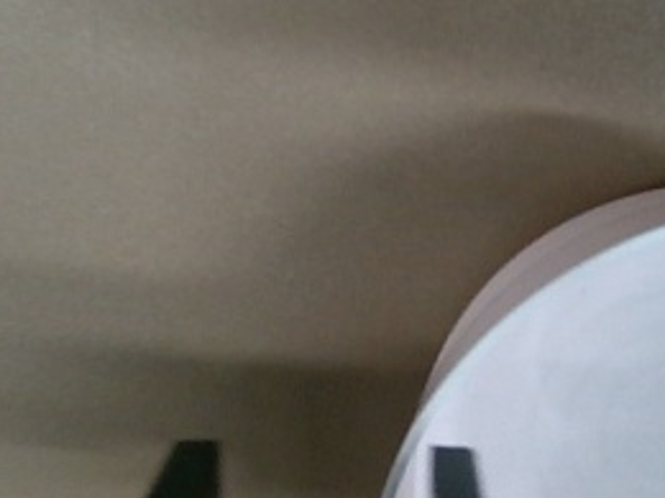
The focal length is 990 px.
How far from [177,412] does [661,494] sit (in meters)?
0.094

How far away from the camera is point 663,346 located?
0.593 ft

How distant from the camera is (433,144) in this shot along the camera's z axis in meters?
0.171

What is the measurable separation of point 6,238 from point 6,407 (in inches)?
1.32

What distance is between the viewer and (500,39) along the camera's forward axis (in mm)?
164

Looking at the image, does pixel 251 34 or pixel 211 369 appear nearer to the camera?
pixel 251 34

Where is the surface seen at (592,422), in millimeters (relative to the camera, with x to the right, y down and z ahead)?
(49, 32, 187)

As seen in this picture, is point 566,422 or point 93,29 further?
point 566,422

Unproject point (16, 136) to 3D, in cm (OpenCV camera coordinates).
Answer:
(-5.4, -2.0, 17.3)

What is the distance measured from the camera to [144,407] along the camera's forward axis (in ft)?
0.624

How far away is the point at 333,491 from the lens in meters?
0.196

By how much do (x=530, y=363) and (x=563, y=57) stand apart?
56 mm

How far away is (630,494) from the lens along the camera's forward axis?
7.55 inches

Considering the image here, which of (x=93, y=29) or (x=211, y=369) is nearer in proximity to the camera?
(x=93, y=29)

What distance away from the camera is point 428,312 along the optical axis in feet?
0.597

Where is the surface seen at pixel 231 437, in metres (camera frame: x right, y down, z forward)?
(-0.019, 0.035, 0.192)

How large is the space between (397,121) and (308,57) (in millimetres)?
19

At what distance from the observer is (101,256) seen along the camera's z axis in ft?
0.591

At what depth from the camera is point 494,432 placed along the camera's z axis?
0.185 metres

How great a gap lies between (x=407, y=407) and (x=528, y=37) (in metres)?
0.072

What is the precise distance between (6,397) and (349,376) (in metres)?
0.064
